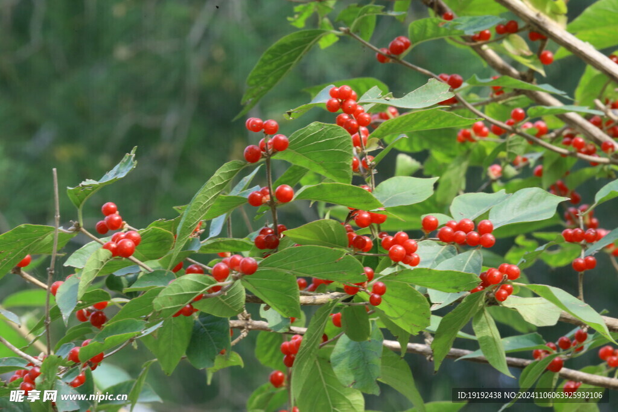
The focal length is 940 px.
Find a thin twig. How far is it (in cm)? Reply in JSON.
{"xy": [50, 267], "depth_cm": 36.1}
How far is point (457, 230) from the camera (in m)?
0.39
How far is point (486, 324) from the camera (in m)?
0.38
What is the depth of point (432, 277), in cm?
35.1
